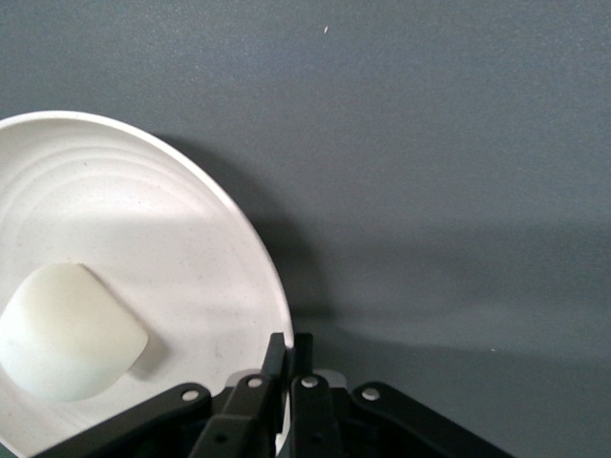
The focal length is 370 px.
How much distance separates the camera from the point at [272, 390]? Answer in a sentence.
The z-distance from the camera to the point at [272, 390] is 11.9 centimetres.
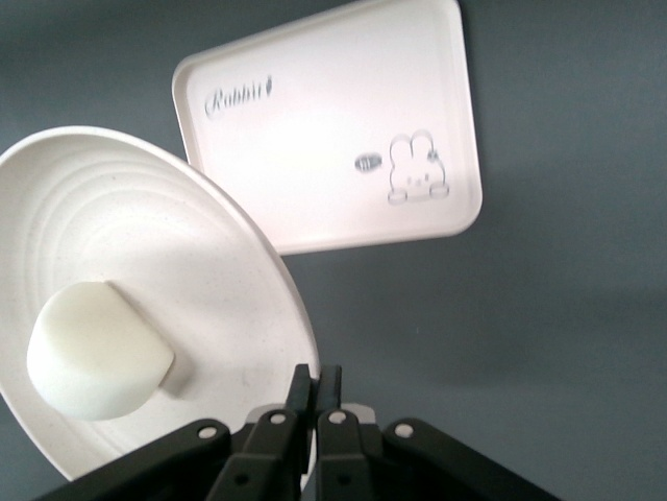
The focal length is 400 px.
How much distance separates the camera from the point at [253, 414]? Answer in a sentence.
The z-distance from the camera to the point at [253, 414] is 12.9 centimetres.
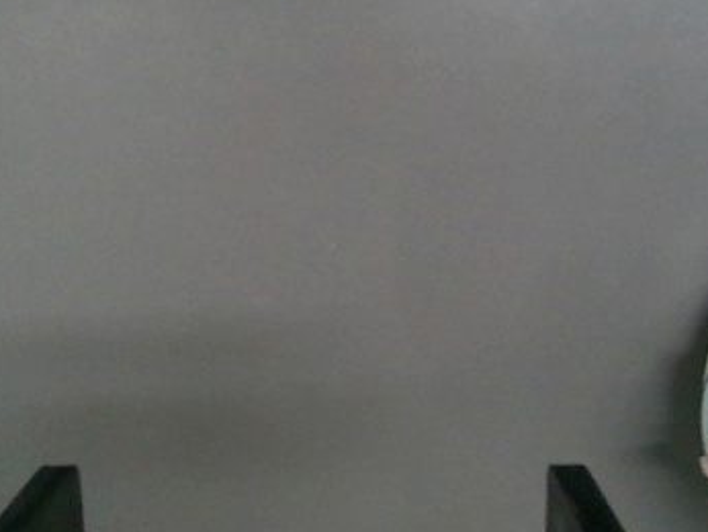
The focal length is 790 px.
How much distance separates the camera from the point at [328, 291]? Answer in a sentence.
The z-distance from the camera to the point at [328, 291] is 56.7 centimetres.
